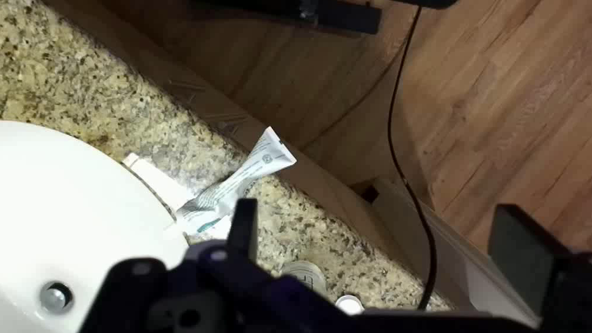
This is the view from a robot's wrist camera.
> depth from camera for point x=232, y=240
Report lengths in metres.
0.126
> Depth of point x=481, y=115 from the viewer? Report lengths in metres.
1.337
> is point x=539, y=175 more distant from the lens than point x=258, y=158
Return a boolean.
True
> Tell me how far into the scene point x=37, y=94 sits, measured from the camera. Report lengths in metres.
0.483
> From the camera's point of view, is point x=187, y=47 more than 0.6m away? Return a boolean.
True
